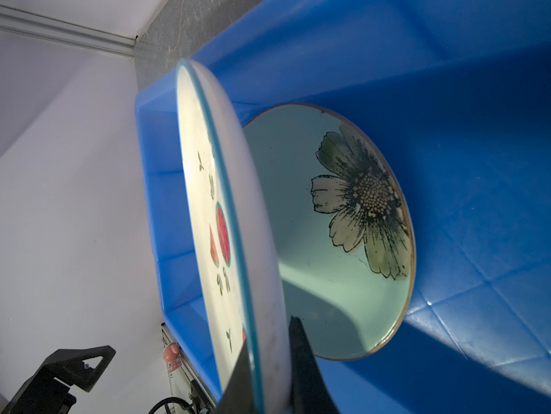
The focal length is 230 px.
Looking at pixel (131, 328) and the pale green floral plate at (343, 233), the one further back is pixel (131, 328).
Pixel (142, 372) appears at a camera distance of 69.3 cm.
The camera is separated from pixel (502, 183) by 11.5 cm.
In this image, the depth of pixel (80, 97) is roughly 52.3 cm.
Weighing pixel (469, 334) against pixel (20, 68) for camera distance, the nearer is pixel (469, 334).
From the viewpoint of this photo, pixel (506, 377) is 12.8 cm away.
